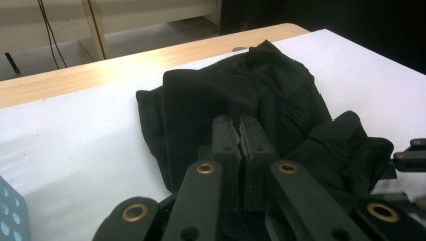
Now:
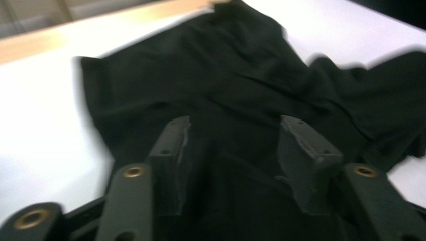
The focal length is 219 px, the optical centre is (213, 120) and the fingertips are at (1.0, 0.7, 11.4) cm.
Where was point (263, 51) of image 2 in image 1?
[298, 97]
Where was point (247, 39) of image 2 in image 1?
[280, 84]
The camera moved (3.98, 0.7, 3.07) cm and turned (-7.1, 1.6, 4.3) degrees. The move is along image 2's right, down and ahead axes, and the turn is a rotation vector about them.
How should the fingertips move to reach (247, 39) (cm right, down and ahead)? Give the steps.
In image 1: (280, 84)
Lens distortion: small
With the camera's turn undone = (280, 84) rotated by (7.1, -1.6, -4.3) degrees = (271, 51)
Shift in x = 271 - 247 = 24 px
Pixels from centre = 271 - 213 = 58 px
Depth = (focal length * move right - pixels from centre * move ahead) / shift = (219 * 3.98 - 58 * 3.07) / 24 = (871.62 - 178.06) / 24 = 693.56 / 24 = 28.9 cm
Right of the camera: about 4.6 cm
Down from the camera: about -10.8 cm
From the fingertips = (right, down, depth) - fingertips = (4.6, -10.8, 28.9) - (1.0, 0.7, 11.4) = (3.6, -11.5, 17.5) cm
Is that point where the fingertips would close? no
